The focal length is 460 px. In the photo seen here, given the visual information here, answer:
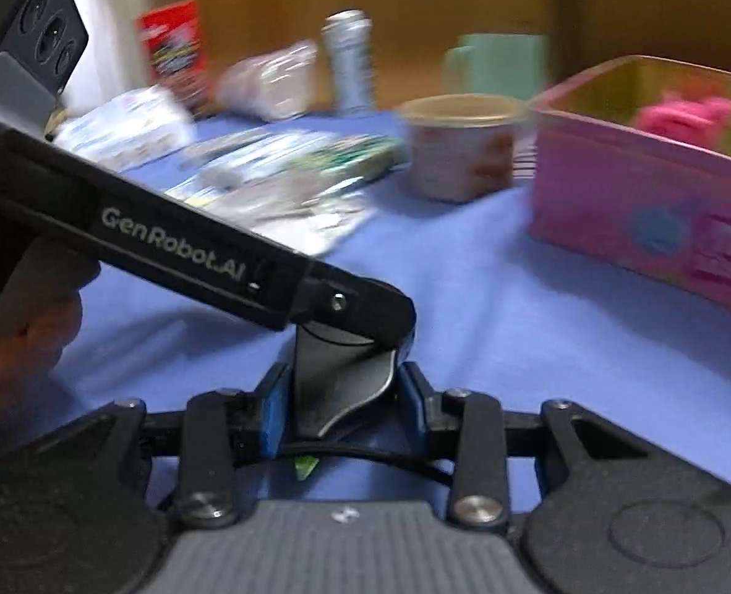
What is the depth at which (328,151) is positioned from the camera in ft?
1.111

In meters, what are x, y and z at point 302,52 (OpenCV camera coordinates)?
(-0.086, -0.346, 0.583)

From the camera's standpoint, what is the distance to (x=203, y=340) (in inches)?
7.96

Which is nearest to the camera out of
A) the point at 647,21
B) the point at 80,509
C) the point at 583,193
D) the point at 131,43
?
the point at 80,509

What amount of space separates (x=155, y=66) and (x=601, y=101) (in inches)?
22.65

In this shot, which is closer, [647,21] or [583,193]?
[583,193]

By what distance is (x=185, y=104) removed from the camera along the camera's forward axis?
598 mm

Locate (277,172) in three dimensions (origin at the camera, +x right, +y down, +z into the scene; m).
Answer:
(-0.067, -0.096, 0.342)

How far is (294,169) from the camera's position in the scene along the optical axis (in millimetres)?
337

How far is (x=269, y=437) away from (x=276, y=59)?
1.776 feet

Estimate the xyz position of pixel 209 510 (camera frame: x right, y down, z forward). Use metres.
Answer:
(-0.021, 0.030, 0.057)

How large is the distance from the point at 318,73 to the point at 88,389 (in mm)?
524

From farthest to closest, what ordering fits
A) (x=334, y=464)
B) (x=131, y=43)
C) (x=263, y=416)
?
(x=131, y=43) > (x=334, y=464) > (x=263, y=416)

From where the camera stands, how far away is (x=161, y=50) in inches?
21.23

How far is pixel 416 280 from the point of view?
22.0 centimetres

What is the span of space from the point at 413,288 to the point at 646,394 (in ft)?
0.378

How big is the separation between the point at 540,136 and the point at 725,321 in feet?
0.444

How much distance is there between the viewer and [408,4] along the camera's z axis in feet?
1.681

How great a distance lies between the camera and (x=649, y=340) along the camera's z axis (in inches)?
6.60

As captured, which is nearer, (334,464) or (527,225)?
(334,464)

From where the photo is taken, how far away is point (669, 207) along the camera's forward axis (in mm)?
187

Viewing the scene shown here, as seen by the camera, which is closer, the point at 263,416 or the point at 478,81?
the point at 263,416

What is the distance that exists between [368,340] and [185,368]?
9.7cm
